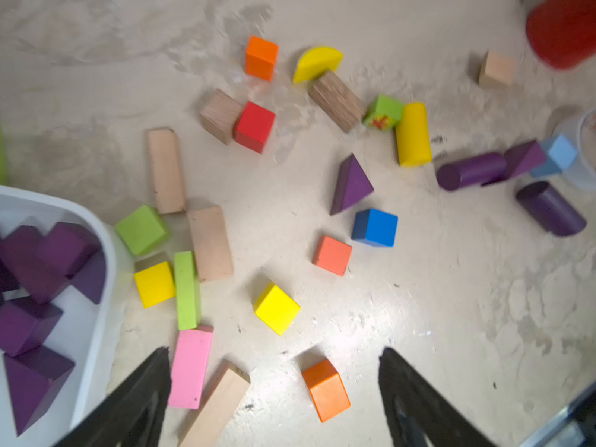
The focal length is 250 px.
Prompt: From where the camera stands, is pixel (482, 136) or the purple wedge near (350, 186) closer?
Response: purple wedge near (350, 186)

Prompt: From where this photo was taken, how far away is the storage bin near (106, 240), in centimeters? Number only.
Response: 16.0

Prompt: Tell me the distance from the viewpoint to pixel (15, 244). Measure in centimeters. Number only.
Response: 18.6

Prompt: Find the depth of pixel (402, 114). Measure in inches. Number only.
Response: 10.5

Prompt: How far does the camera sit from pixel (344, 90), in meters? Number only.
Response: 0.260

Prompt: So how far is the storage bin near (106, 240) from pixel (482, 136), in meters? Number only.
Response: 0.391

